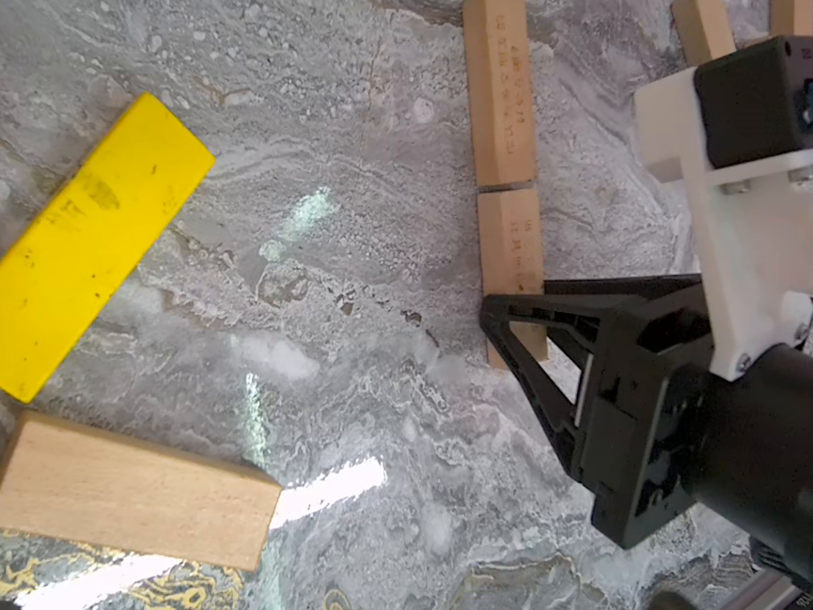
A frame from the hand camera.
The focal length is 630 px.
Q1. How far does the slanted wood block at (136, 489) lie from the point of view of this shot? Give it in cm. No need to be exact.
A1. roughly 20 cm

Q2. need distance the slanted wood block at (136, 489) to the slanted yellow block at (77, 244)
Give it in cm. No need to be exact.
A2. roughly 7 cm

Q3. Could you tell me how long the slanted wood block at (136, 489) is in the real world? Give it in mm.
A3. roughly 89 mm

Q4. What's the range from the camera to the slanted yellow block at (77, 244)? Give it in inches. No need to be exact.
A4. roughly 7 in

